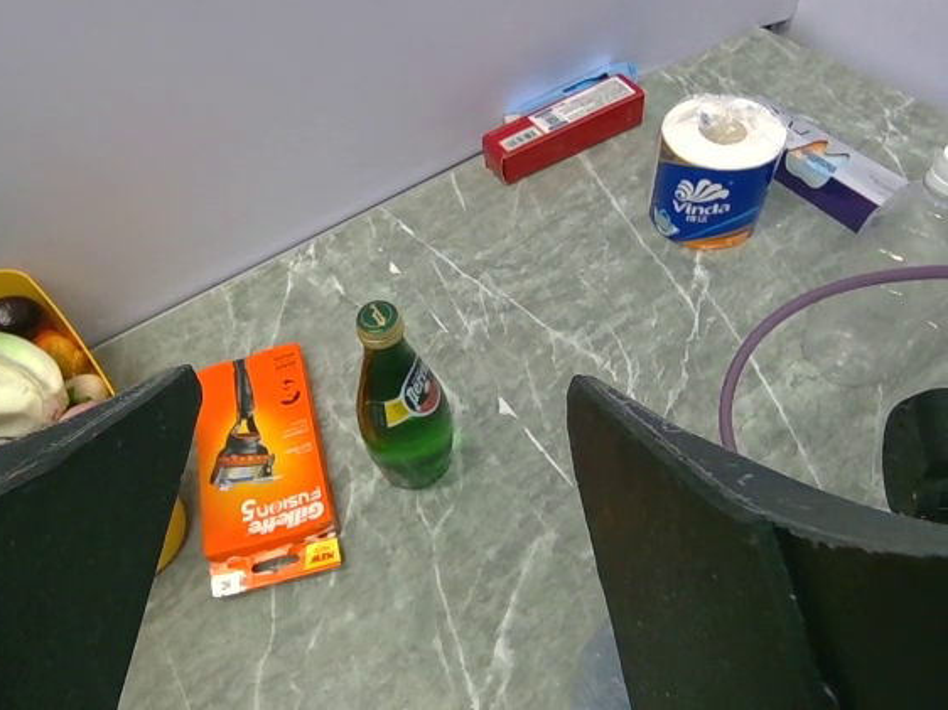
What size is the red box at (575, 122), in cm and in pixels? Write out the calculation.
True size ≈ 19.2 cm
Edges: (486, 163), (643, 93)
Size in pixels = √((643 − 486)² + (163 − 93)²) = 172 px
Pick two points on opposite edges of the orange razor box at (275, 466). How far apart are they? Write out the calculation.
True size ≈ 10.1 cm
Edges: (200, 481), (322, 457)
Size in pixels = √((322 − 200)² + (481 − 457)²) = 124 px
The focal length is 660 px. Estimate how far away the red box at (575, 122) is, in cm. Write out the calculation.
Depth = focal length × true size / size in pixels = 660 × 19.2 / 172 = 73.7 cm
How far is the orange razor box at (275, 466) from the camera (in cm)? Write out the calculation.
Depth = focal length × true size / size in pixels = 660 × 10.1 / 124 = 53.8 cm
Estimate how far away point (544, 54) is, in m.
0.733
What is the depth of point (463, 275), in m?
0.659
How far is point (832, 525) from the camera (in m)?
0.068
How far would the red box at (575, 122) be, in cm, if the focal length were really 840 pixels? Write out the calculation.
Depth = focal length × true size / size in pixels = 840 × 19.2 / 172 = 93.8 cm
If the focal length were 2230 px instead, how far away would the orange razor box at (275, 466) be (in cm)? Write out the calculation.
Depth = focal length × true size / size in pixels = 2230 × 10.1 / 124 = 181.6 cm
